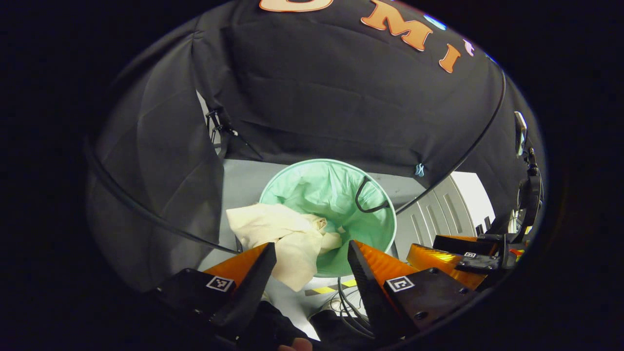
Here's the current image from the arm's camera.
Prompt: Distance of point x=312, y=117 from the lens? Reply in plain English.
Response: I'd estimate 73.7 centimeters.

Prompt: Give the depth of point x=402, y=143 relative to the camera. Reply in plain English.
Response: 86.1 centimeters or so.

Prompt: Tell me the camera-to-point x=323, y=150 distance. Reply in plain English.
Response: Its depth is about 95.9 centimeters.

